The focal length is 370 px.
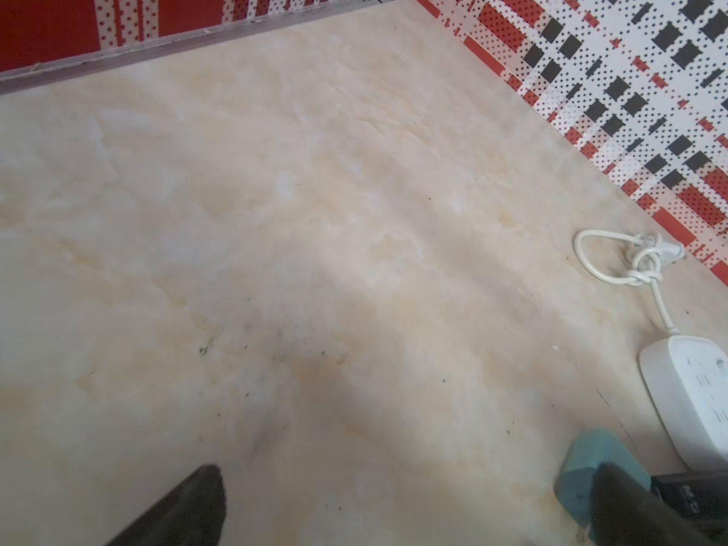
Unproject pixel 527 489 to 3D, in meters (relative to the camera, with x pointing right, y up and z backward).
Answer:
(0.092, -0.113, -0.199)

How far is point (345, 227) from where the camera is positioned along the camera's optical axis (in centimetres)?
24.6

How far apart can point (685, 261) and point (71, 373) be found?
0.586m

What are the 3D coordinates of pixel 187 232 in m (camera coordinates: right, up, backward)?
(-0.088, 0.019, -0.203)

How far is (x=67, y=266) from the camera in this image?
17.5 cm

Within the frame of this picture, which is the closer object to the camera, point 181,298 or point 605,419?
point 181,298

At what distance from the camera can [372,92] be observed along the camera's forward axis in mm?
337

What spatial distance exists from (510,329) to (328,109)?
208mm

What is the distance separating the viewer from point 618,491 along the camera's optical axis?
0.252ft

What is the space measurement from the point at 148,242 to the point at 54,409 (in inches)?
2.93

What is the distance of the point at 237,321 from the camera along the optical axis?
0.189 meters

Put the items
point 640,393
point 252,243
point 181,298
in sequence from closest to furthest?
point 181,298, point 252,243, point 640,393

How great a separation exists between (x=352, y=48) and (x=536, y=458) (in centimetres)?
35.6

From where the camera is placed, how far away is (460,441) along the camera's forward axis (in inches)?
7.86

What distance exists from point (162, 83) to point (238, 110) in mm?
44

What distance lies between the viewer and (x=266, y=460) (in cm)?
16.4

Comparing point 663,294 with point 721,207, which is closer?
point 663,294

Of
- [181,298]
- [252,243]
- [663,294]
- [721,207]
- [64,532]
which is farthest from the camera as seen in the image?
[721,207]

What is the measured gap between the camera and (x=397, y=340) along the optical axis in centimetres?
21.7

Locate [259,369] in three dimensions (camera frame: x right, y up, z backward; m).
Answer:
(-0.047, -0.042, -0.181)

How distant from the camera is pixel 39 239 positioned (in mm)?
177

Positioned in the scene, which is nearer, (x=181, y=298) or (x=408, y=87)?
(x=181, y=298)

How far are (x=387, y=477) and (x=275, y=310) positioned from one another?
0.094 metres
